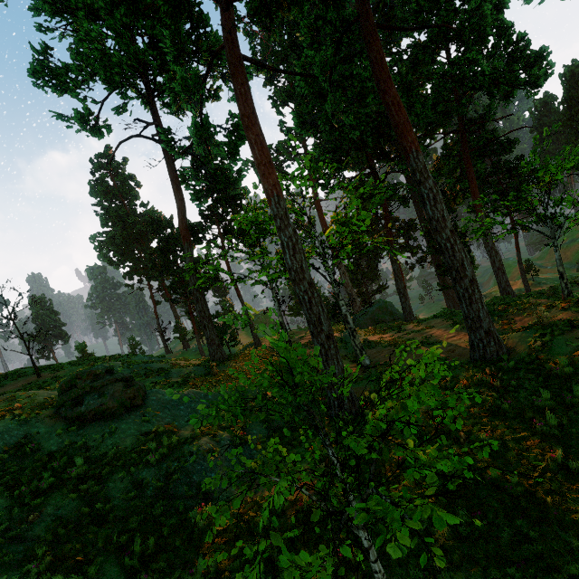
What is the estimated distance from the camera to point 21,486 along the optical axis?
8102 millimetres

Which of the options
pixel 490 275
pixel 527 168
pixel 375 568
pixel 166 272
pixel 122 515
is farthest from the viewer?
pixel 490 275

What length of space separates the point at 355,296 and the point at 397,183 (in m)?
18.8

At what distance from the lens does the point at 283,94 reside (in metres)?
42.1

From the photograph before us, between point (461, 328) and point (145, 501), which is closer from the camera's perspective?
point (145, 501)

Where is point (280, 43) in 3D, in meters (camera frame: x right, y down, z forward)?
(-1.35, -38.60, 45.50)

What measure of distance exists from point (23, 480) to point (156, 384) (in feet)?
25.2

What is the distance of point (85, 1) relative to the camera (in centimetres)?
1633

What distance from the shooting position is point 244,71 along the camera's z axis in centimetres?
1166

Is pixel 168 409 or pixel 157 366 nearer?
pixel 168 409

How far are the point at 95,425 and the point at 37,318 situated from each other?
7923 centimetres

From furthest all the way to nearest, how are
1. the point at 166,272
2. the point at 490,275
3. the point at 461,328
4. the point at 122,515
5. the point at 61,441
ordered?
the point at 490,275 → the point at 166,272 → the point at 461,328 → the point at 61,441 → the point at 122,515

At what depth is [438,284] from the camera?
3319 centimetres

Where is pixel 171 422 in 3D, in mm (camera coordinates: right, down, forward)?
(-4613, 5179, 11312)

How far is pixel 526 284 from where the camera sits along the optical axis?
37.6 metres

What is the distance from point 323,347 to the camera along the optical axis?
1114 centimetres

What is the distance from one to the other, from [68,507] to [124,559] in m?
2.63

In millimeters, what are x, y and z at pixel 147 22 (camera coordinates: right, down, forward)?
(-7429, -13938, 15094)

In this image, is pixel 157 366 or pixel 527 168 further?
pixel 157 366

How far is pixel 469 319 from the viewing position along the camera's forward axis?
11836mm

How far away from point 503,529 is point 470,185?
31464 millimetres

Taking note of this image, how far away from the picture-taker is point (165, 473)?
855cm

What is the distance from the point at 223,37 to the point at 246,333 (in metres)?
56.5
